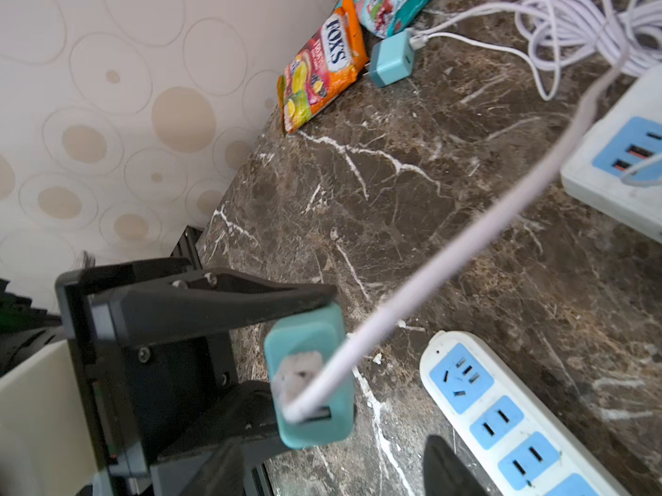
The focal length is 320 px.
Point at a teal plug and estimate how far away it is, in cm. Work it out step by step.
Position in the image: (394, 52)
Edges: (383, 39), (400, 79)
Span in pixels = sqrt((400 - 383)**2 + (79 - 39)**2) = 43 px
Physical span ~ 4.7 cm
Depth = focal length * physical span / span in pixels = 320 * 4.7 / 43 = 35.0 cm
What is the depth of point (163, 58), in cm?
49.7
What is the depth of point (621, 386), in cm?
19.1
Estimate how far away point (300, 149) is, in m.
0.47
